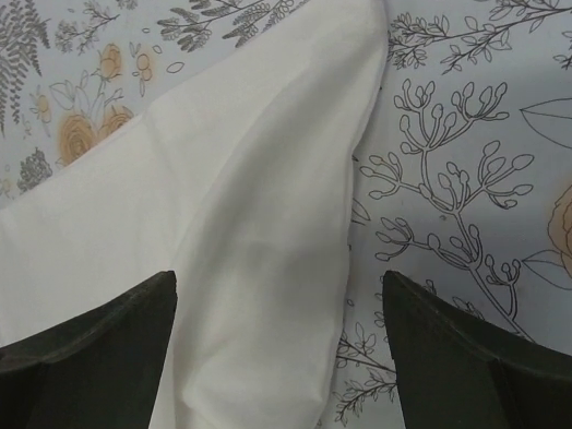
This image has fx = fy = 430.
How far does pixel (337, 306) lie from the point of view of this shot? 16.8 centimetres
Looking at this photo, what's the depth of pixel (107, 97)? 23.2 centimetres
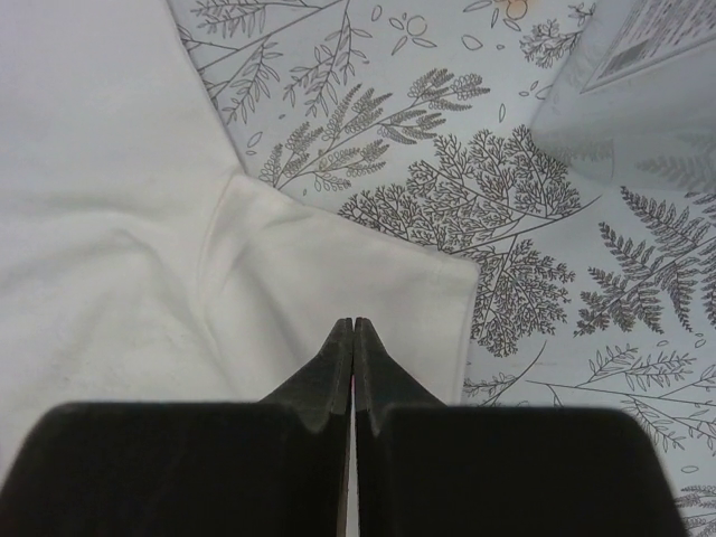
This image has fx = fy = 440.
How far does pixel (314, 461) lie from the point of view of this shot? 4.8 centimetres
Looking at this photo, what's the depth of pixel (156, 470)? 3.1 centimetres
